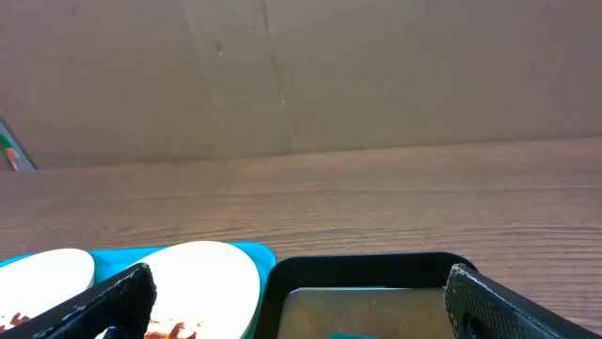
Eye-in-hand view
Input: Would a 0.25 m advance of the TCP along its approach vector fall short of the white plate located at x=205, y=276?
a: No
b: Yes
Output: a
Input: Would you say the white plate located at x=205, y=276 is left or right of the gripper?
a: left
b: right
Output: a
